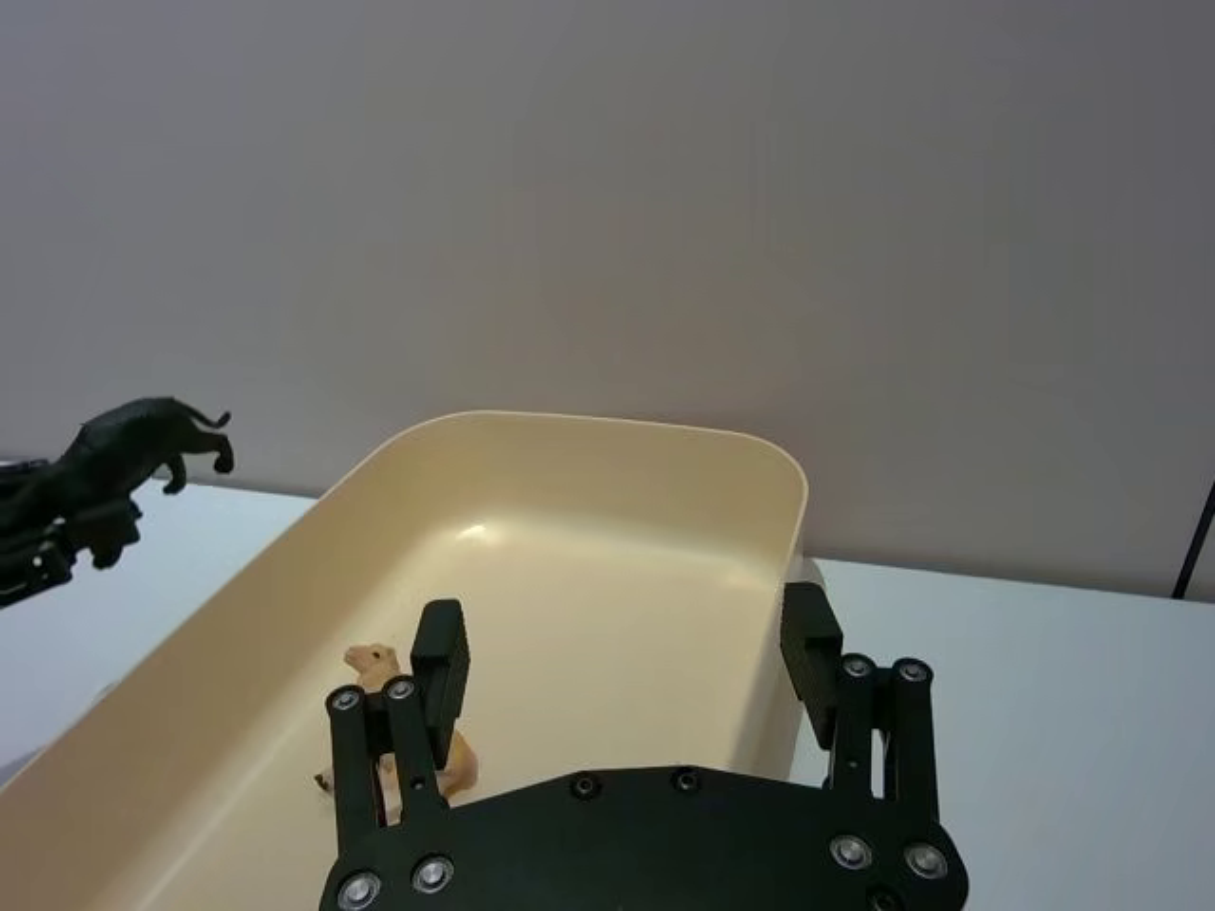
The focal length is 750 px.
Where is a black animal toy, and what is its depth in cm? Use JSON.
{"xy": [139, 448], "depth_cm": 32.5}
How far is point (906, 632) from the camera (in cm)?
36.6
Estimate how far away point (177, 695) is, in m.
0.329
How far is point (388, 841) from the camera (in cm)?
10.6
